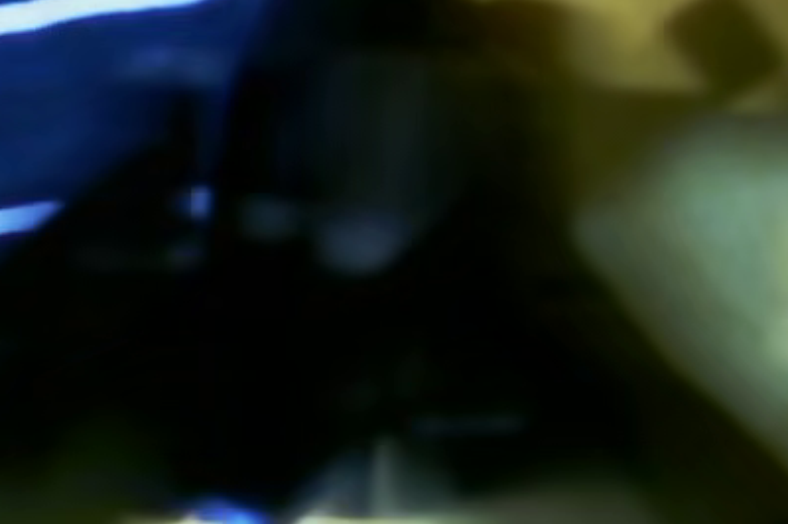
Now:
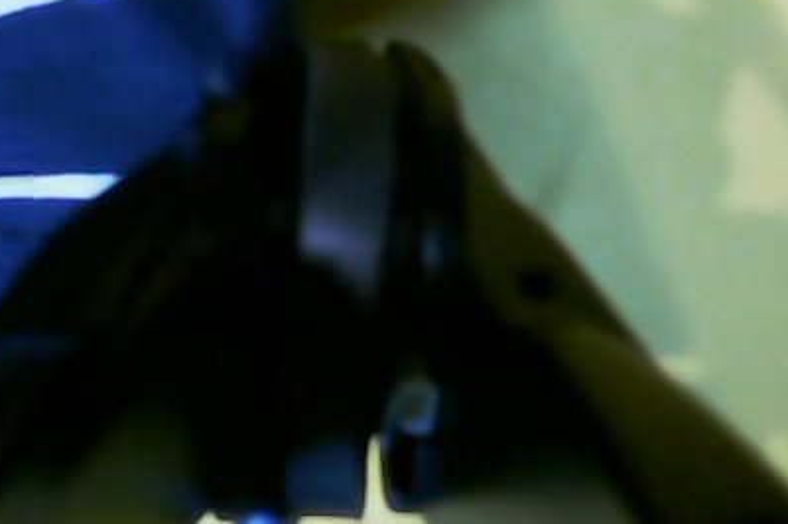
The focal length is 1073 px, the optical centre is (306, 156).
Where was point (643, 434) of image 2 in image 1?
on the gripper
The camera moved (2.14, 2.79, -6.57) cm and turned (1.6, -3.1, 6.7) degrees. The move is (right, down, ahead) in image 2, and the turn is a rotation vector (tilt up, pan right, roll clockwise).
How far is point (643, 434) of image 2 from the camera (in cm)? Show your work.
Match in image 1: it moves with the camera, so can't triangulate
Estimated depth ~ 6.9 cm
